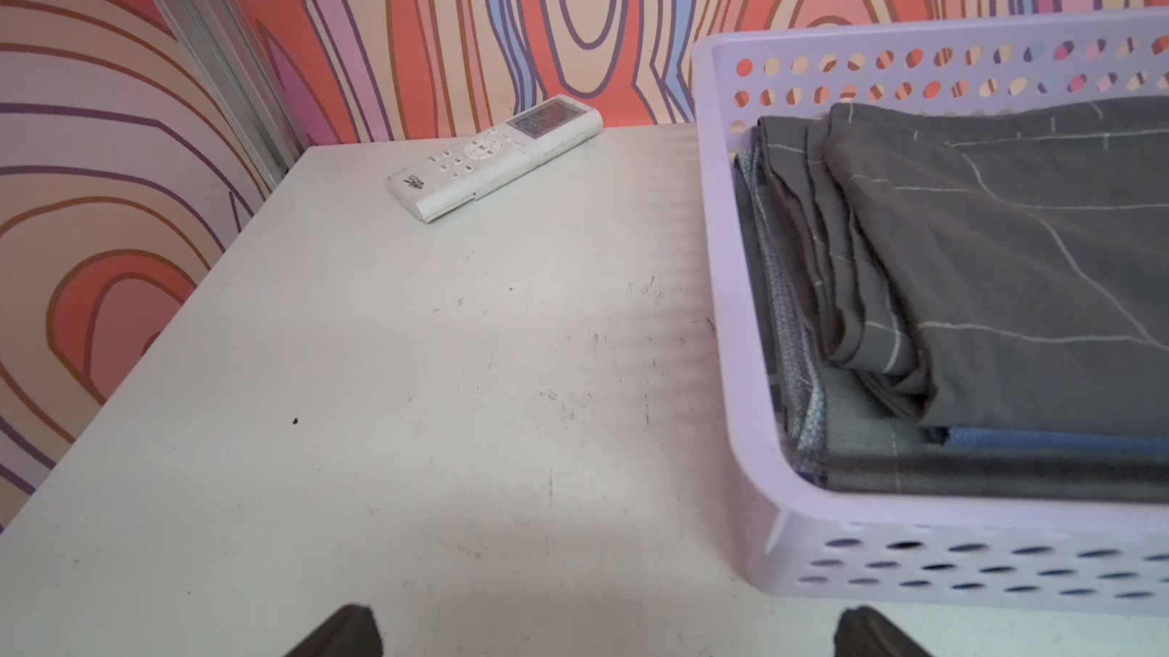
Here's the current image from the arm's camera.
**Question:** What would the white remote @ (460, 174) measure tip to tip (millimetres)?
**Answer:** 155 mm

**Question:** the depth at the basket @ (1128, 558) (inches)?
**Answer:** 4.6 in

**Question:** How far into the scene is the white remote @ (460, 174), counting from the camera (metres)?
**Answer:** 0.322 m

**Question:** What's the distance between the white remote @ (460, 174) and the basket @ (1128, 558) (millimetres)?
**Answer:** 342 mm

